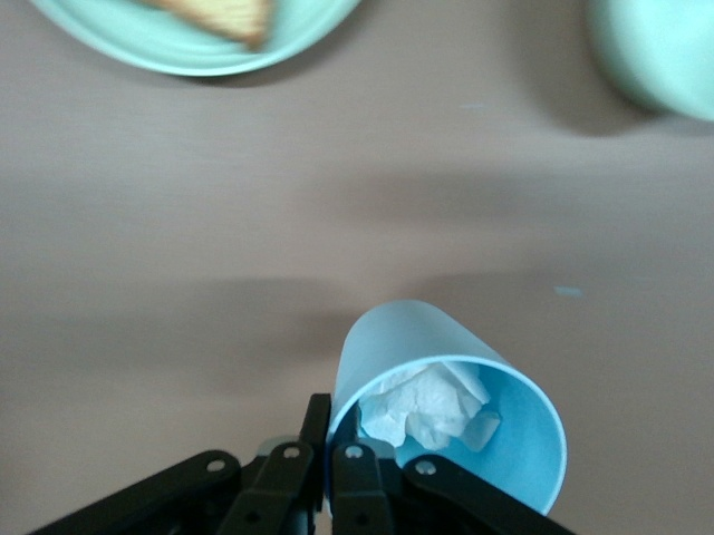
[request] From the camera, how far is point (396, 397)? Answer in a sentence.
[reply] The camera is 19.4 cm from point (396, 397).
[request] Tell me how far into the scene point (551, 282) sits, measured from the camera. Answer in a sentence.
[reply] Point (551, 282) sits about 27.9 cm away.
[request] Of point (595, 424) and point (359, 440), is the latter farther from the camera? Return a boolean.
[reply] False
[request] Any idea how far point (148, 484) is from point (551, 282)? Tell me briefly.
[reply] About 25.2 cm, straight-line.
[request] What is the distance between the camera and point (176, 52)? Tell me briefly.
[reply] 22.4 cm, roughly.
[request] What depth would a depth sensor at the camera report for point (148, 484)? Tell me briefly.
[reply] 10.2 cm, roughly.
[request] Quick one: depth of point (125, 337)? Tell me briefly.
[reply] 27.1 cm from the camera.
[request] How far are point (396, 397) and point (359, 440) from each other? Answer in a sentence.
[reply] The distance is about 6.5 cm.
